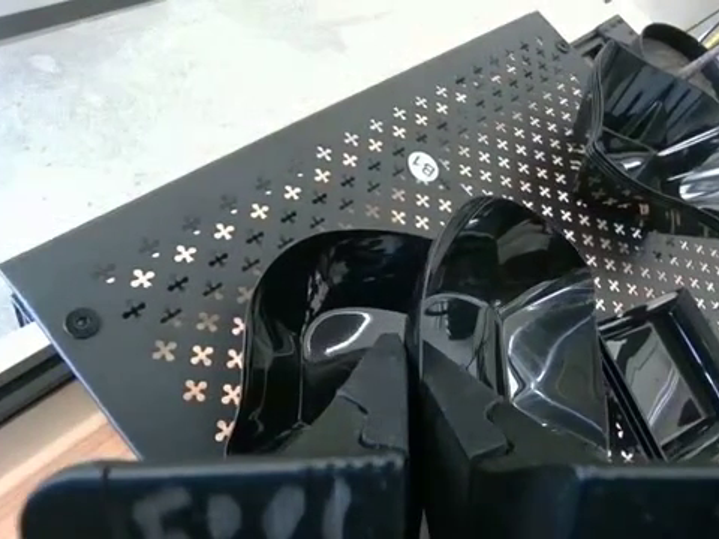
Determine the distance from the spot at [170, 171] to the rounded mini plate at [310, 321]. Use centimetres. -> 120.5 centimetres
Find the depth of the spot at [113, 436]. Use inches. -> 10.5 inches
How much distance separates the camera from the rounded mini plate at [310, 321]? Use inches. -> 6.2 inches
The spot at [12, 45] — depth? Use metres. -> 1.238 metres
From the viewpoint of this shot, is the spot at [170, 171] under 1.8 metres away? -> Yep
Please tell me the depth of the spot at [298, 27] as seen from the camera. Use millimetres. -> 1592 millimetres
